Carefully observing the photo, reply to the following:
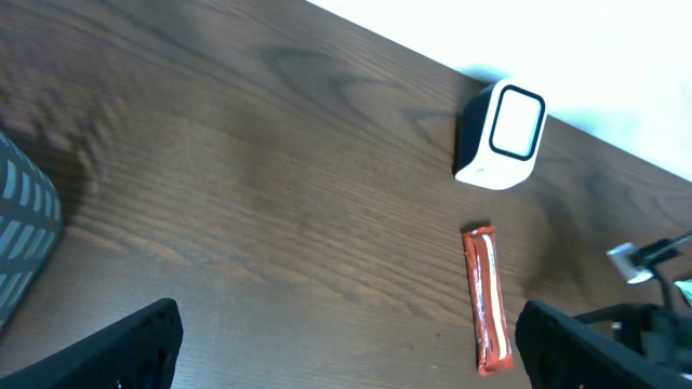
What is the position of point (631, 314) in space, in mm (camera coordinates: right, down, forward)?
(283, 119, 346)

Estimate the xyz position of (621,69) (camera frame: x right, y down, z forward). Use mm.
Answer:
(359, -166, 457)

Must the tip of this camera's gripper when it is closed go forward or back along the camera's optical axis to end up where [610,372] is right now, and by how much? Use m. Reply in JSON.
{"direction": "back", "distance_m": 0.032}

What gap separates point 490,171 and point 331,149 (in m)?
0.204

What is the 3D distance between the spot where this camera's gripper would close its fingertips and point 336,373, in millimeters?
318

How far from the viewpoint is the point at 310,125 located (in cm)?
42.1

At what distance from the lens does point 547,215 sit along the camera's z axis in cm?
52.8

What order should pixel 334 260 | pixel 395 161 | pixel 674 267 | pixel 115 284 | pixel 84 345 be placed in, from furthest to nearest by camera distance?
pixel 674 267 → pixel 395 161 → pixel 334 260 → pixel 115 284 → pixel 84 345

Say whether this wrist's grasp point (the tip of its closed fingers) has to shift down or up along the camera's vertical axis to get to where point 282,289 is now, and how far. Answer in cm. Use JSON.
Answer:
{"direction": "down", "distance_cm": 6.5}

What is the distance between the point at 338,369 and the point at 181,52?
1.265ft

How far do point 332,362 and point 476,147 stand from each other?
301mm

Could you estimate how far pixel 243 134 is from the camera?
1.281 ft

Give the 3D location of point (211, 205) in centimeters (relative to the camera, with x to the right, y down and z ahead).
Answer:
(-14.2, 1.0, 36.3)

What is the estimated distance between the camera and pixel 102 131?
1.119ft

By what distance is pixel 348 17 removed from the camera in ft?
1.547

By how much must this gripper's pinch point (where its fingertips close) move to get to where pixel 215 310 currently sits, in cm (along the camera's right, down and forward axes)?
(-12.9, 7.9, 24.9)

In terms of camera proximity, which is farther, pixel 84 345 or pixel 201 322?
pixel 201 322

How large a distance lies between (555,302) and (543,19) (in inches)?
14.82

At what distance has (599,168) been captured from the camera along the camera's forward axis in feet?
1.947

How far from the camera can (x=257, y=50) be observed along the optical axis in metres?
0.417

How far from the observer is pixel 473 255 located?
461 mm

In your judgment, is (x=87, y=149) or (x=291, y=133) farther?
(x=291, y=133)

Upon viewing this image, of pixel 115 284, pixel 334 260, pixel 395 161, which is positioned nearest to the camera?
pixel 115 284

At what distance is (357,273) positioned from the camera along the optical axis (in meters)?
0.403

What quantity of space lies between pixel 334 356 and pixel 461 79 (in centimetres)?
41.8

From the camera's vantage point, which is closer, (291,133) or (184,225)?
(184,225)

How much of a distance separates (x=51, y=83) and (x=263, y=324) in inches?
12.29
